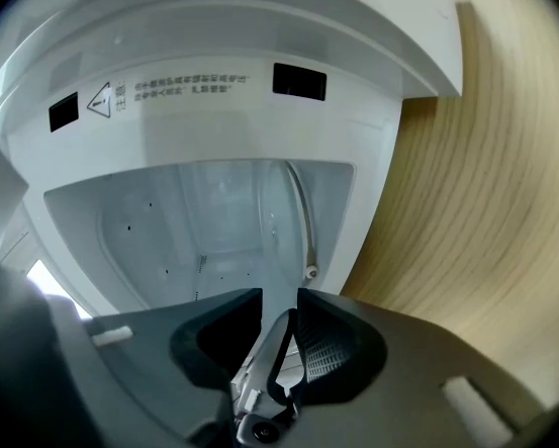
1. Report the depth value at the spot at <221, 304>.
2.8 inches.
2. Report the depth value at the spot at <386, 152>.
2.4 inches.
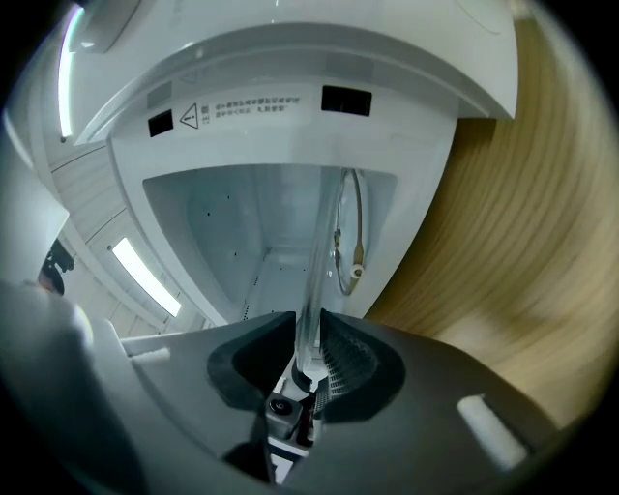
3. Report the depth value at the spot at <262, 278>.
13.2 inches.
4. Report the depth value at the spot at <284, 155>.
2.2 inches.
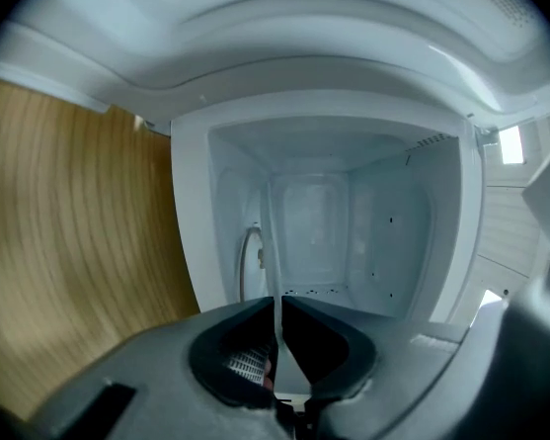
5. Report the depth value at the spot at <189, 249>.
3.2 inches.
6. Report the depth value at the spot at <210, 252>.
3.2 inches.
